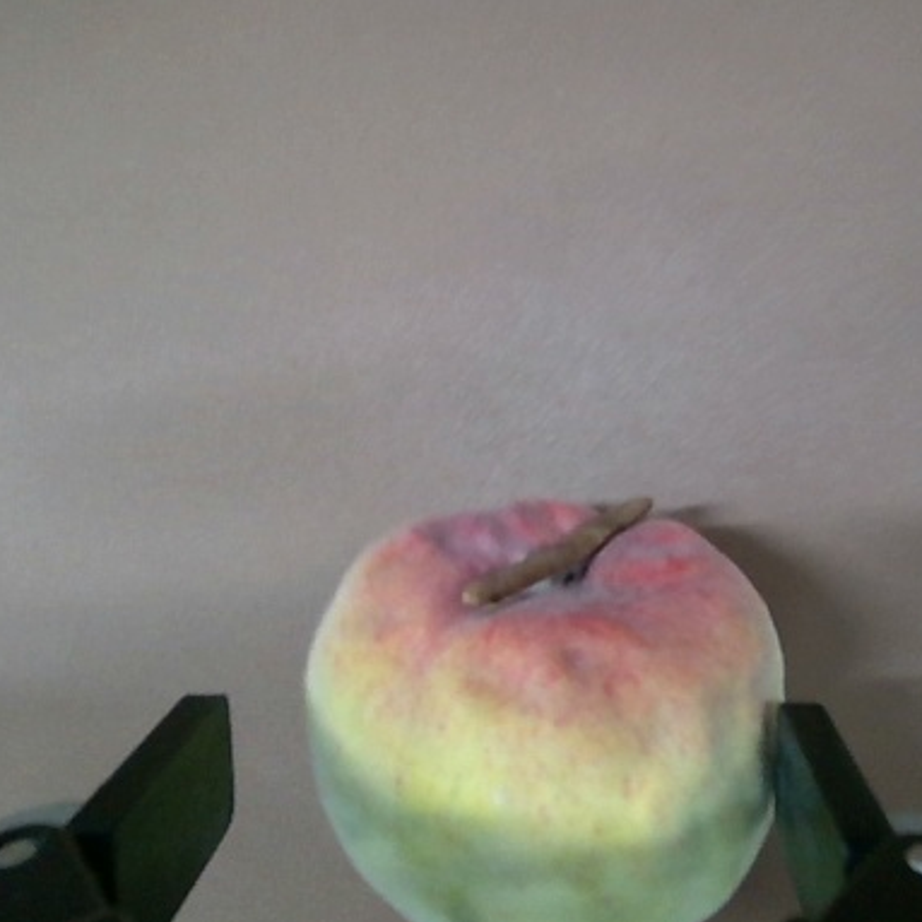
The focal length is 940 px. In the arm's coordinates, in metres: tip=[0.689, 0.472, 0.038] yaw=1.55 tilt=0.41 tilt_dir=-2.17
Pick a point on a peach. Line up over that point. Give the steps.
Peach: pixel (542, 730)
Where the gripper would land: (510, 723)
Offset right in the image ≈ 0.018 m
Offset up in the image ≈ 0.007 m
Image right, in the arm's axes = (cos(yaw), sin(yaw)) = (cos(1.55), sin(1.55)) = (0.021, 1.000)
Image up, in the arm's axes = (-sin(yaw), cos(yaw)) = (-1.000, 0.021)
Move = offset right × image right + offset up × image up = 0.018 × (0.021, 1.000) + 0.007 × (-1.000, 0.021) = (-0.007, 0.018) m
Goal = tip + move = (0.689, 0.472) + (-0.007, 0.018) = (0.682, 0.490) m
Distance to move = √((-0.007)² + 0.018²) = 0.019 m
Lined up before the move (within 0.02 m)? 0.019 < 0.02, so yes
